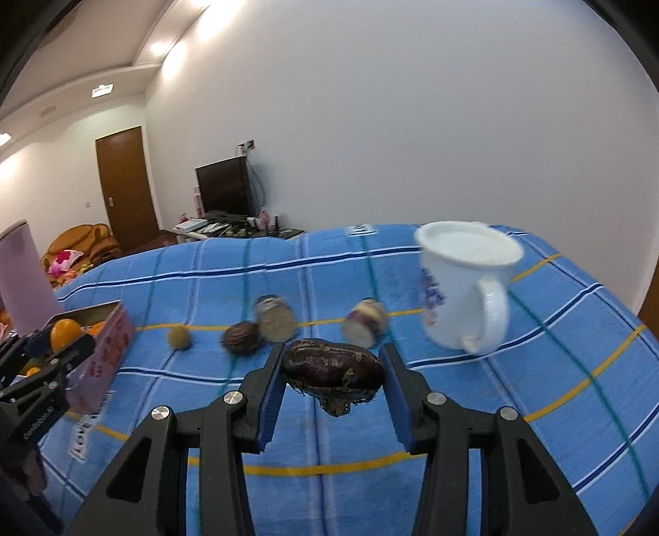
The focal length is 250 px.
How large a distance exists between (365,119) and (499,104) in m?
0.638

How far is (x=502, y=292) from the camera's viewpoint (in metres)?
0.154

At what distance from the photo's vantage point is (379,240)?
1.014ft

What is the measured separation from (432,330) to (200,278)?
28.5 cm

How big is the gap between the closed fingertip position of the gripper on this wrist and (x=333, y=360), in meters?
0.033

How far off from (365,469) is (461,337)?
0.457 feet

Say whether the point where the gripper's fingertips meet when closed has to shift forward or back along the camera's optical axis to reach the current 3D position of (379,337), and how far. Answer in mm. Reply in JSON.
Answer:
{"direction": "forward", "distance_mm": 94}

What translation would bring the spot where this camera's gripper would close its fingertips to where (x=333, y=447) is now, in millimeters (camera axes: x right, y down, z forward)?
(-1, 71, 13)

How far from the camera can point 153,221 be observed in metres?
3.415

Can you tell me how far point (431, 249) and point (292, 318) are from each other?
13.9cm

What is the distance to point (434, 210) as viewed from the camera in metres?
1.050

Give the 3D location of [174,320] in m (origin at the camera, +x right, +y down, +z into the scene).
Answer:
(-0.201, 0.046, 0.273)

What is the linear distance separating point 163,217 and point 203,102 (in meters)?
2.390

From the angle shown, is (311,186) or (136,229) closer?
(311,186)

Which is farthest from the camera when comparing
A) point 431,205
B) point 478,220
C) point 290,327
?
point 431,205

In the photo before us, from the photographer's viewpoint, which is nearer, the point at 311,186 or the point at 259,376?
the point at 259,376

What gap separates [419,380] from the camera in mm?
84

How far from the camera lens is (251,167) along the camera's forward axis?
162.1cm

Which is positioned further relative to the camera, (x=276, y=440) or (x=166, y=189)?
(x=166, y=189)

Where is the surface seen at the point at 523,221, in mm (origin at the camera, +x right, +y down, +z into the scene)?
(789, -260, 806)

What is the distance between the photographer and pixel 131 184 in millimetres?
2886

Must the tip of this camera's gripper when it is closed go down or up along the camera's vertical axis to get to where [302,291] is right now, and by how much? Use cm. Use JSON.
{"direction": "up", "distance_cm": 2.8}

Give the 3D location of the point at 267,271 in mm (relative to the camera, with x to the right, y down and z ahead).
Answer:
(-80, -16, 302)

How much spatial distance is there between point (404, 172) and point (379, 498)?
117.9 centimetres

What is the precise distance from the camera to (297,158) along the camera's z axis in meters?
1.369

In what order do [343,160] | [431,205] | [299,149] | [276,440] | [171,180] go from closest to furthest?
[276,440], [431,205], [343,160], [299,149], [171,180]

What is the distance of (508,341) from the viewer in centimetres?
20.0
